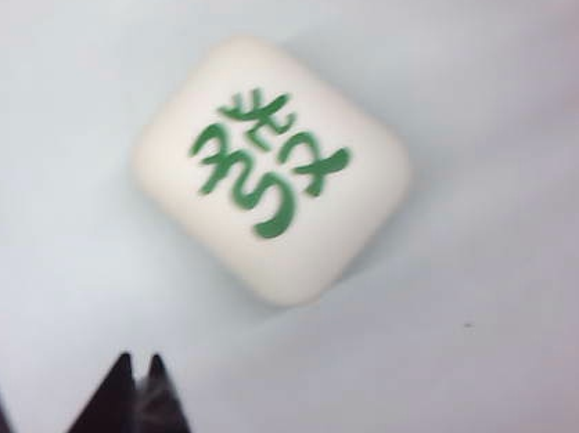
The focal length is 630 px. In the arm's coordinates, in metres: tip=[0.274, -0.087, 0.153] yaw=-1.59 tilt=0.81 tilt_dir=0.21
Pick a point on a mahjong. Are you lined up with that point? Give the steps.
Mahjong: pixel (270, 168)
Where the gripper would land if lowered vertically: (276, 331)
Offset right in the image ≈ 0.005 m
Offset up in the image ≈ 0.062 m
Image right, in the arm's axes = (cos(yaw), sin(yaw)) = (cos(-1.59), sin(-1.59)) = (-0.019, -1.000)
Image up, in the arm's axes = (-sin(yaw), cos(yaw)) = (1.000, -0.019)
Move = offset right * image right + offset up * image up = 0.005 * (-0.019, -1.000) + 0.062 * (1.000, -0.019) = (0.062, -0.006) m
Target = tip + move = (0.274, -0.087) + (0.062, -0.006) = (0.336, -0.093) m
Distance to move = sqrt(0.062^2 + (-0.006)^2) = 0.062 m
Lined up (within 0.02 m)? 0.062 >= 0.02, so no
